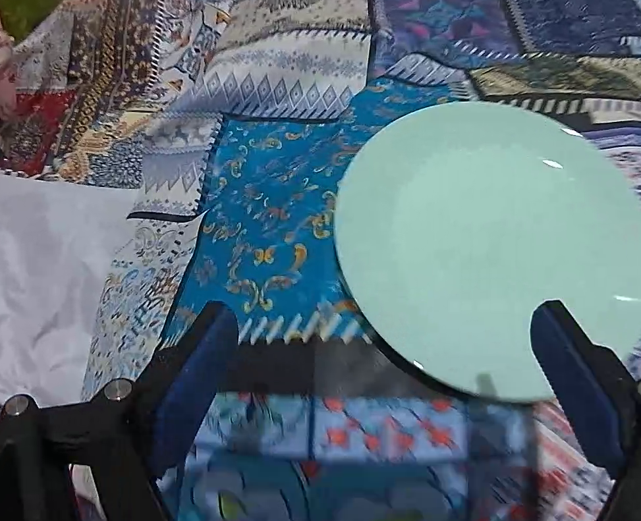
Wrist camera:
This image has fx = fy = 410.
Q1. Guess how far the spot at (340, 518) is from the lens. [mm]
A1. Roughly 148 mm from the viewpoint.

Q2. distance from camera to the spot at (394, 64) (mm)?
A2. 364 mm from the camera.

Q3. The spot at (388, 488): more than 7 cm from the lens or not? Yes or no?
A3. Yes

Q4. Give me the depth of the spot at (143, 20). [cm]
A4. Depth: 57.8 cm.

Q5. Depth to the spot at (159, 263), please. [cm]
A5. It's 33.1 cm away.

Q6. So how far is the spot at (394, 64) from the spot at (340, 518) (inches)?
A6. My estimate is 14.9 in.

